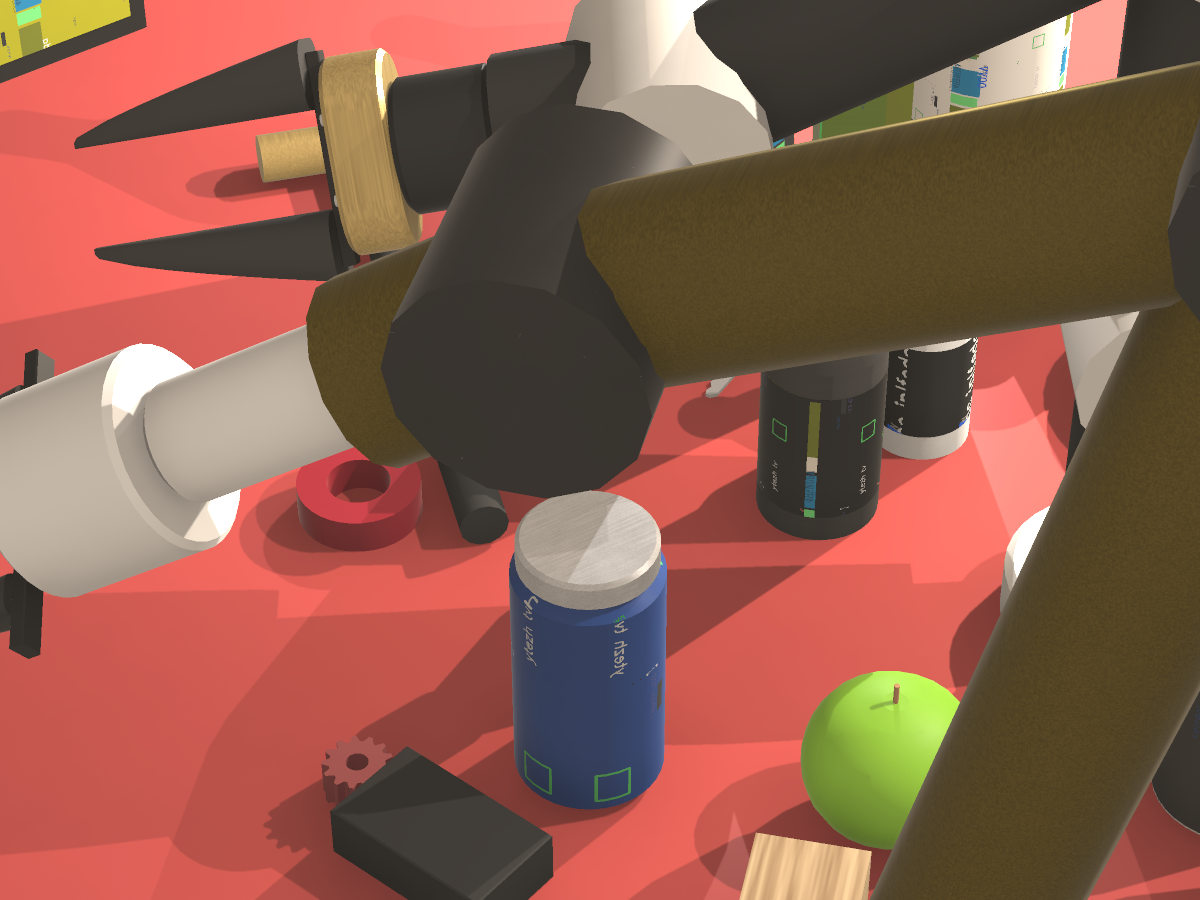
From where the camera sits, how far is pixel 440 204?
4.357 ft

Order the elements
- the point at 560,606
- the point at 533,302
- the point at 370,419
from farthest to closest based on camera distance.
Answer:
1. the point at 560,606
2. the point at 370,419
3. the point at 533,302

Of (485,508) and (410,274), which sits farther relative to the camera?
(485,508)

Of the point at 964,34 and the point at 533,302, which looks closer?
the point at 533,302

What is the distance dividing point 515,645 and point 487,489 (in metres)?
0.19

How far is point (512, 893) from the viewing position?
1392mm

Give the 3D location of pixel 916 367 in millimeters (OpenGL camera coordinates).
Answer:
(158, 41, -1587)

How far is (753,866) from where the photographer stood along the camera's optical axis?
1.36m

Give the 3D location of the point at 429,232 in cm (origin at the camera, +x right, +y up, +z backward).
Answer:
(-9.5, 12.1, -177.0)

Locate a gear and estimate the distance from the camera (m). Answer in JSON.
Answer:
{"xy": [351, 766], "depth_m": 1.454}

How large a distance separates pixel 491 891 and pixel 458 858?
0.02m

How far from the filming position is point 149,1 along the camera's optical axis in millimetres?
1943

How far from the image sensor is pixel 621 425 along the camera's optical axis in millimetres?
926

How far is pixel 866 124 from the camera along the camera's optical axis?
5.213ft

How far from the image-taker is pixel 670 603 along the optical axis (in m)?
1.55

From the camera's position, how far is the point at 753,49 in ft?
4.21

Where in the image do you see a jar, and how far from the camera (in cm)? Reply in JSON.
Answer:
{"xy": [588, 649], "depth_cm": 137.2}

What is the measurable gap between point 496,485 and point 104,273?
0.83 metres

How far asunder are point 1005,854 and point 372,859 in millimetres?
485
